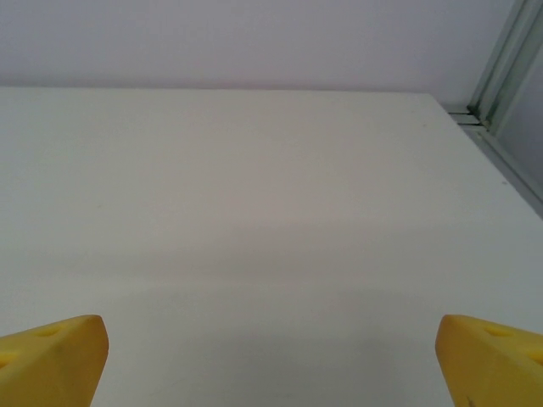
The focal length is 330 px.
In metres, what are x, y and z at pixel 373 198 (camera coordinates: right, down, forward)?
(0.086, -0.004, 0.284)

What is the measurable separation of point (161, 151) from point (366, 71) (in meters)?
0.30

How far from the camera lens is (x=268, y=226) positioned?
0.25m

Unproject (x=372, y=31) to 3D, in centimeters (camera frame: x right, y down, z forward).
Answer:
(12.6, -22.0, 42.1)

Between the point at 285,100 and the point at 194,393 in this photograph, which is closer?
the point at 194,393

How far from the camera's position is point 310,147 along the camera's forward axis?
34.0 centimetres

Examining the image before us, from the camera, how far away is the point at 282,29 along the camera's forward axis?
418mm

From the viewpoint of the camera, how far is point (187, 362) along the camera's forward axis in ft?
0.58

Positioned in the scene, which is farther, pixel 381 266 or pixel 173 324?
pixel 381 266

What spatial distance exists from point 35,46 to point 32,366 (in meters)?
0.50

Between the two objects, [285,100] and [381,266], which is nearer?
[381,266]

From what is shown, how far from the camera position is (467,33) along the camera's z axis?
1.384ft

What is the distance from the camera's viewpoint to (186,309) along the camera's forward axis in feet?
0.66

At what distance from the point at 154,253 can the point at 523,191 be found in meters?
0.37

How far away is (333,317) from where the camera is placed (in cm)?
20.1

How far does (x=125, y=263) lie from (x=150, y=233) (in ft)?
0.10

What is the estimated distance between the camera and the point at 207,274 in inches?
8.65

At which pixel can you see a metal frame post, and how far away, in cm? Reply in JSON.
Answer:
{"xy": [501, 68], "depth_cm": 43.0}
